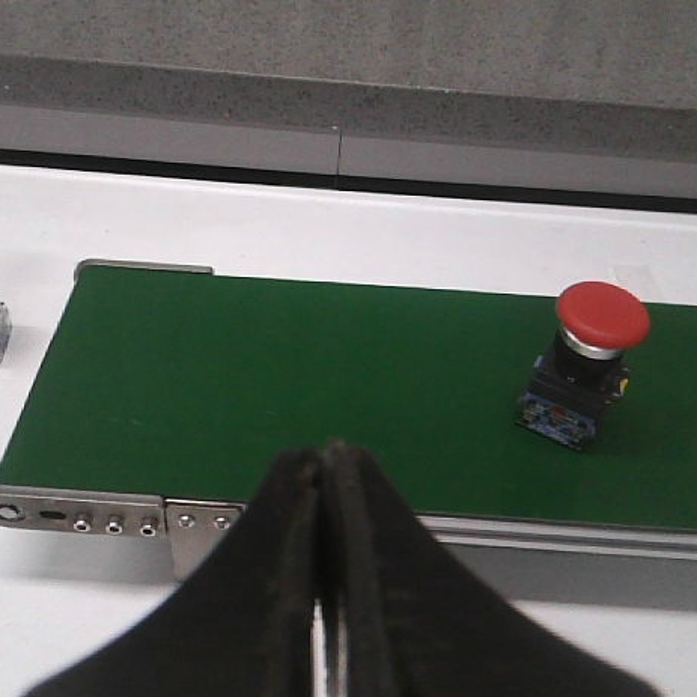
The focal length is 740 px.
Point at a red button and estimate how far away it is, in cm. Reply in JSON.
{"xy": [604, 315], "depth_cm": 31.9}
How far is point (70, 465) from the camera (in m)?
0.328
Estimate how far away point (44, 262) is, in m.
0.530
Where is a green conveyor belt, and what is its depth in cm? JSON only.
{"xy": [179, 377], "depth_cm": 37.0}
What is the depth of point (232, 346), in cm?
38.6
